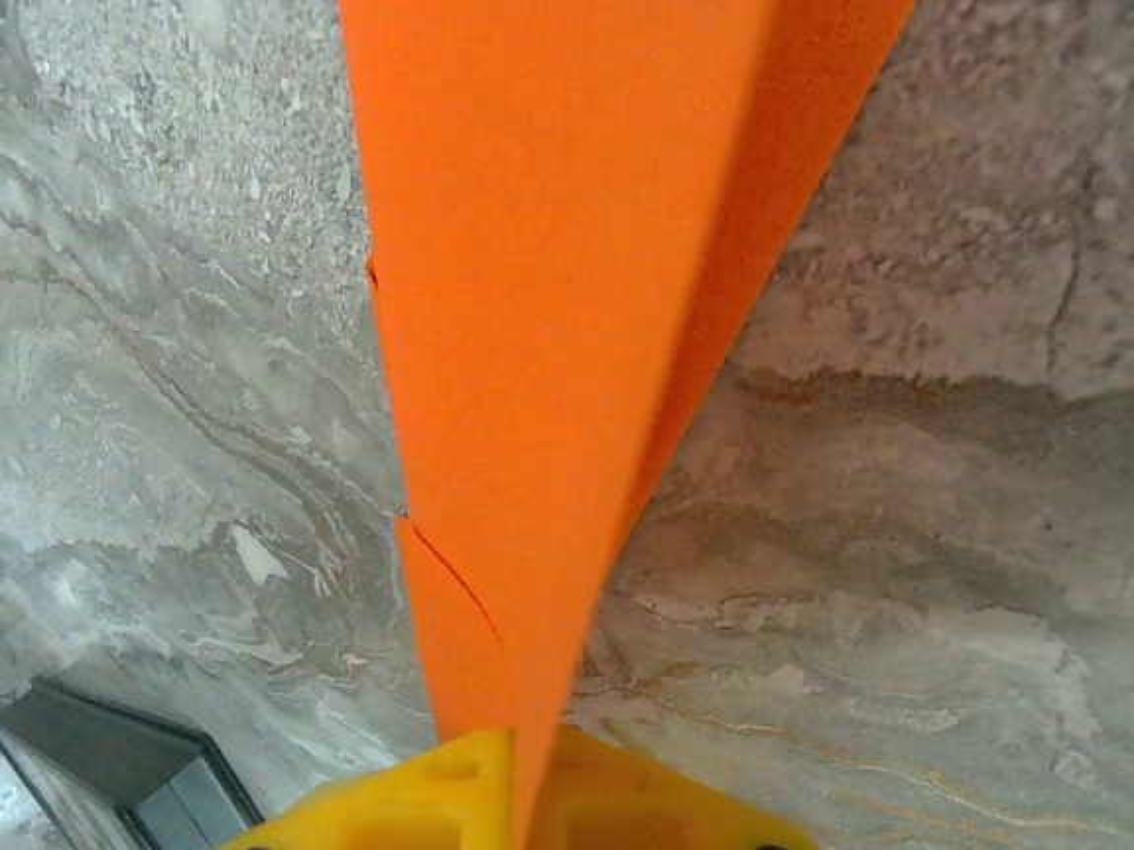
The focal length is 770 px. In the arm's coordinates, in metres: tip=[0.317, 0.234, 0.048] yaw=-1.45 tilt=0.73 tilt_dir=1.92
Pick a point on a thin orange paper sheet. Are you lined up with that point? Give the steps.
Thin orange paper sheet: pixel (593, 176)
Where the gripper would land if lowered straight down: (657, 616)
Gap right in the image ≈ -0.011 m
Gap up in the image ≈ 0.062 m
Image right, in the arm's axes = (cos(yaw), sin(yaw)) = (cos(-1.45), sin(-1.45)) = (0.121, -0.993)
Image up, in the arm's axes = (-sin(yaw), cos(yaw)) = (0.993, 0.121)
Move = gap right × image right + gap up × image up = -0.011 × (0.121, -0.993) + 0.062 × (0.993, 0.121) = (0.060, 0.018) m
Target = tip + move = (0.317, 0.234) + (0.060, 0.018) = (0.377, 0.252) m
Distance to move = √(0.060² + 0.018²) = 0.063 m
Lined up (within 0.02 m)? 0.063 ≥ 0.02, so no
